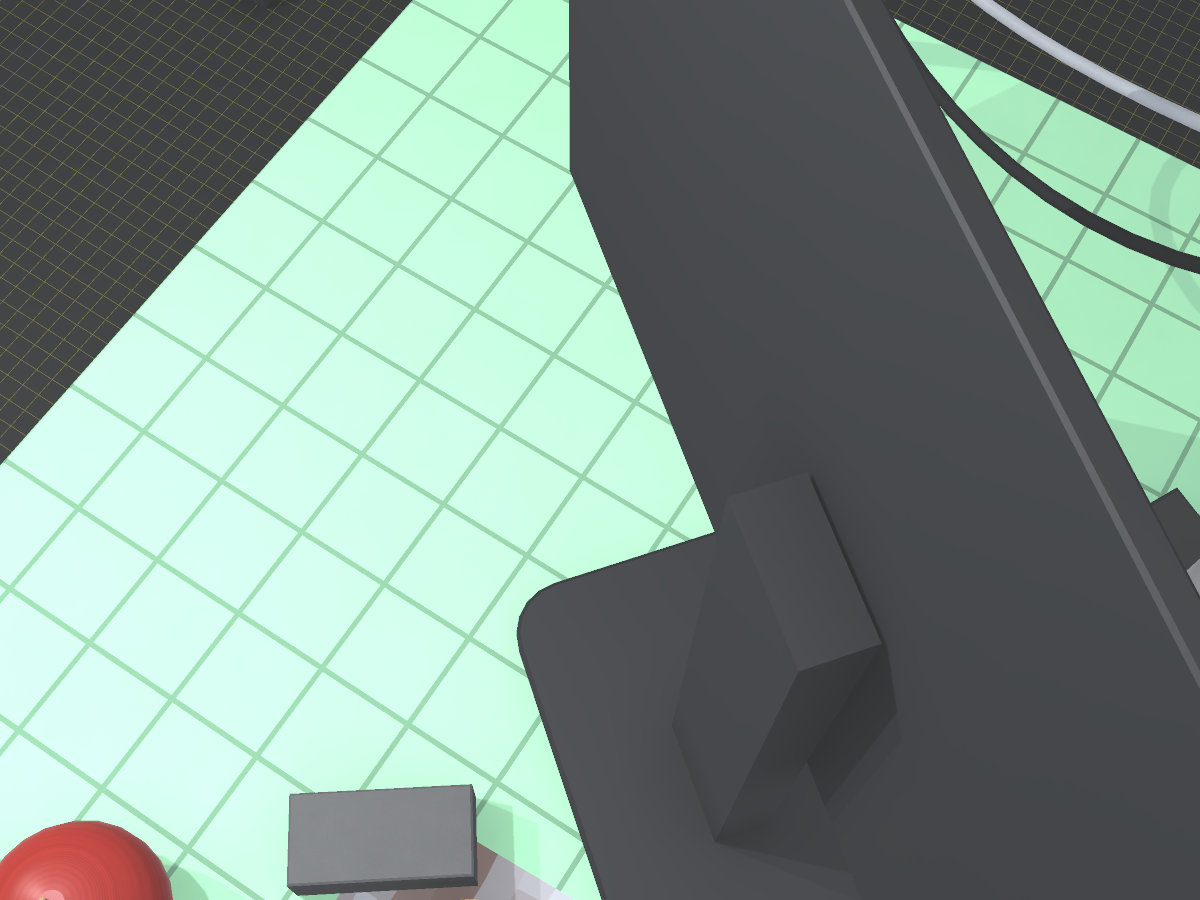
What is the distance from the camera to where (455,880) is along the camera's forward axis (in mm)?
644

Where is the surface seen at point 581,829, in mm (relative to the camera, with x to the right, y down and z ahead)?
(-8, 167, 664)

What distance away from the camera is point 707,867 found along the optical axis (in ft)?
2.158

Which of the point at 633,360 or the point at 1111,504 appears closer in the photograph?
the point at 1111,504

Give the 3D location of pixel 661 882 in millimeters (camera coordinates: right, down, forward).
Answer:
(27, 188, 655)

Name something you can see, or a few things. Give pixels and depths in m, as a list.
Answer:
- block [382, 840]: 0.641 m

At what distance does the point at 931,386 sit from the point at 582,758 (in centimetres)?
38.5

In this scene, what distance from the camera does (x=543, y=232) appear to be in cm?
80.2

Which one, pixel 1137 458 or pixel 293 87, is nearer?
pixel 1137 458

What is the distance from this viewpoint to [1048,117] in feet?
2.751

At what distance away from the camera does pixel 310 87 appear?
172.3 centimetres

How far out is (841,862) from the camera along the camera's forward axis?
659 millimetres

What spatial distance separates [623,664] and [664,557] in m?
0.056

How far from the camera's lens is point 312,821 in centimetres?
64.4

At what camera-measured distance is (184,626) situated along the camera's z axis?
0.709m

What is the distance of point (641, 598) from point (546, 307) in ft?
0.555

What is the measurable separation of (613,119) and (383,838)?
315mm

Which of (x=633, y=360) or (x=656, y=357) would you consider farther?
(x=633, y=360)
